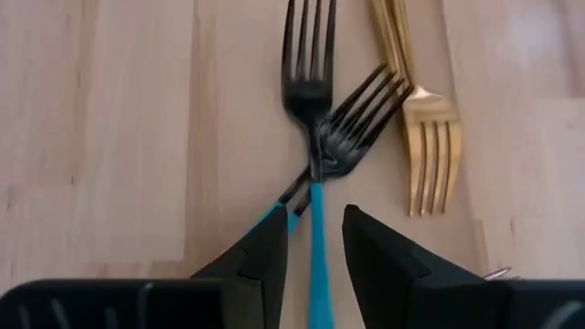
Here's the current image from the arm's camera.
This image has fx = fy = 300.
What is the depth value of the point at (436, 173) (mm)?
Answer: Roughly 138 mm.
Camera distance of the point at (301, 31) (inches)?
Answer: Around 6.1 in.
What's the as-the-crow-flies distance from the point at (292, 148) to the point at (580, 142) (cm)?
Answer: 15.9 cm
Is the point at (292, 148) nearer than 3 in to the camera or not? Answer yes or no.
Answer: No
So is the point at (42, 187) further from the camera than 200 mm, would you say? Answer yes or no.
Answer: No
